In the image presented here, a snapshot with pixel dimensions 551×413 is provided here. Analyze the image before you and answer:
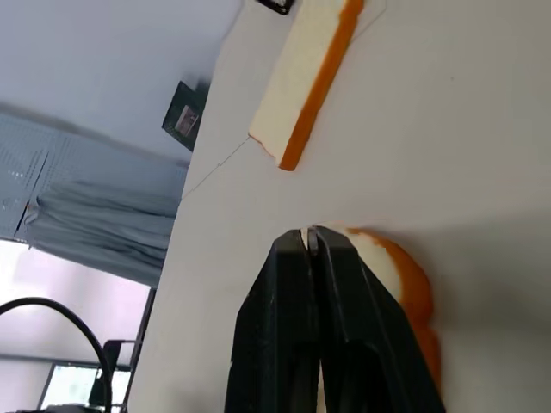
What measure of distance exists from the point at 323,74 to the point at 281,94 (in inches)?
2.20

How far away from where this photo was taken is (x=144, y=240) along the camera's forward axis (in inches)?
52.95

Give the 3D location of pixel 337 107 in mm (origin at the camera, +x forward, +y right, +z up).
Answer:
(206, 40, 60)

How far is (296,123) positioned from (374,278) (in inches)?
6.71

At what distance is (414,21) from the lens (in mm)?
161

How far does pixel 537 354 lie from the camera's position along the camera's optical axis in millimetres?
80

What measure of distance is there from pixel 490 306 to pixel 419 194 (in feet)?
0.155

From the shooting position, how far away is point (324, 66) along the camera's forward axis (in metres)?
0.216

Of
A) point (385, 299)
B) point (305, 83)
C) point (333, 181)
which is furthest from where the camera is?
point (305, 83)

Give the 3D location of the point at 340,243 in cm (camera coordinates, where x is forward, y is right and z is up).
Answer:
(8.1, 1.6, -0.9)

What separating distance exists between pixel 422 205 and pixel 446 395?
0.062 metres

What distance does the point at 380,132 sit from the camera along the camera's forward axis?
16.1 cm

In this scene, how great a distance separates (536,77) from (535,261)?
55 mm

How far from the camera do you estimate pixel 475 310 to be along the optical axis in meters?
0.096

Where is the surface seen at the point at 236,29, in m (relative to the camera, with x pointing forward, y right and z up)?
(0.667, -0.071, 0.350)

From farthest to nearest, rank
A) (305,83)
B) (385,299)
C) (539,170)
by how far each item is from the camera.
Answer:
(305,83) → (539,170) → (385,299)

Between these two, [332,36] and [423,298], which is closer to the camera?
[423,298]

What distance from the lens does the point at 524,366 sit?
0.082 m

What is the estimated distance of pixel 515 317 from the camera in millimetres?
87

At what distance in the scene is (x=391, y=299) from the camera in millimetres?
68

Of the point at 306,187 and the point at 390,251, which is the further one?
the point at 306,187

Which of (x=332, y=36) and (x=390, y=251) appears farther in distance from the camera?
(x=332, y=36)

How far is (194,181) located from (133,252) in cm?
87.9
